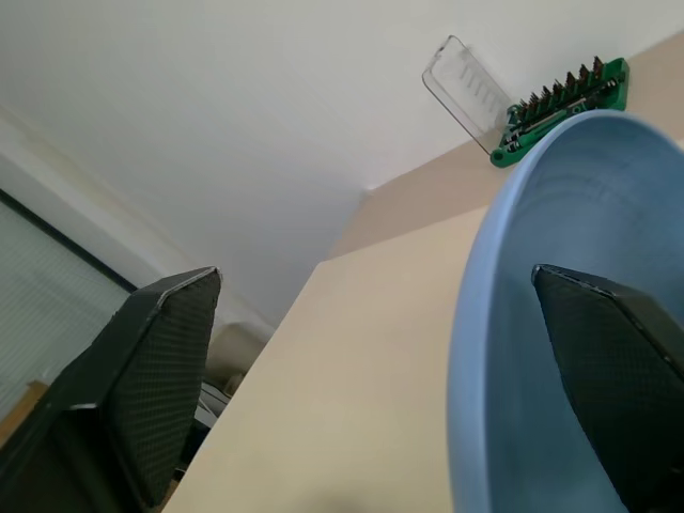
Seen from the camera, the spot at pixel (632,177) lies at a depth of 14.9 cm.
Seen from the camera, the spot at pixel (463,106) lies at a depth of 66.9 cm.
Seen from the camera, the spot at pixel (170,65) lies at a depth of 86.1 cm.
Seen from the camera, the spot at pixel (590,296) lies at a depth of 7.7 cm.
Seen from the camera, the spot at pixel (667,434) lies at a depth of 6.4 cm.
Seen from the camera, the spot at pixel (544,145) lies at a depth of 12.0 cm.
